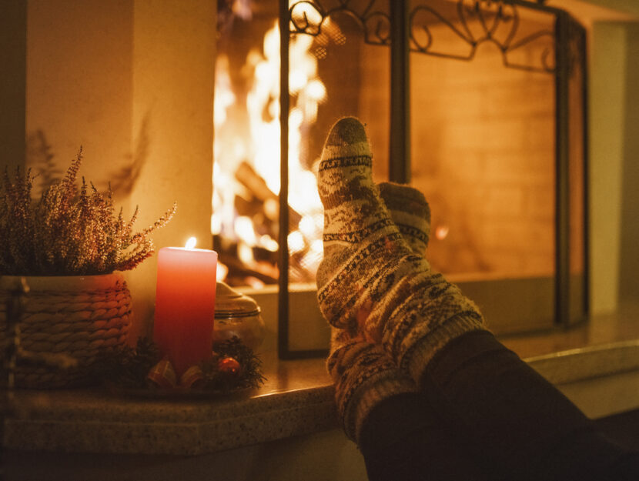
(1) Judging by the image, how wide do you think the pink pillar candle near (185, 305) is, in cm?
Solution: approximately 6.6 centimeters
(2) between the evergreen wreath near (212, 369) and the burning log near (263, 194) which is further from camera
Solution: the burning log
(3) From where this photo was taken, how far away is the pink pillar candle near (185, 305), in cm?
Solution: approximately 113.1 centimeters
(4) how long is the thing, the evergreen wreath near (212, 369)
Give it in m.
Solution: approximately 0.188 meters
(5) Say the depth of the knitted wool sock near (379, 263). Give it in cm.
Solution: approximately 115.0 centimeters
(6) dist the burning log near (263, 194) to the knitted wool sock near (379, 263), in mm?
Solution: approximately 423 millimeters
